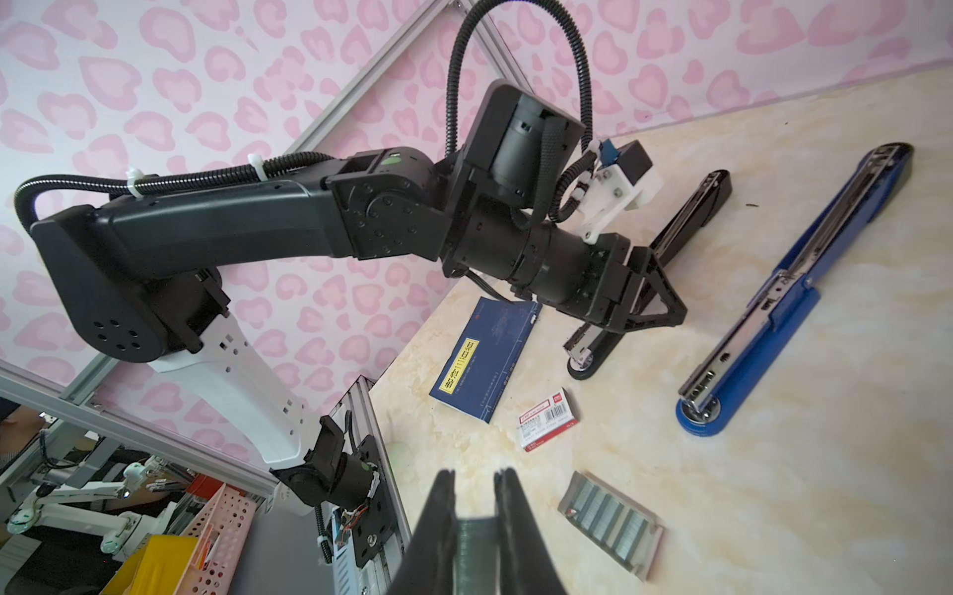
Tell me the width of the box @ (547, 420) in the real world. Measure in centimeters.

My estimate is 3.8 centimeters.

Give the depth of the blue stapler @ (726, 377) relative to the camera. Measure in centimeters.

Roughly 27.1 centimeters from the viewpoint.

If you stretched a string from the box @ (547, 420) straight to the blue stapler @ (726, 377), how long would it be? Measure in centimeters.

approx 17.2 centimeters

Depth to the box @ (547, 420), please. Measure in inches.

Its depth is about 14.6 inches.

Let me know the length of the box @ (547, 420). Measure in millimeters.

It measures roughly 66 millimeters.

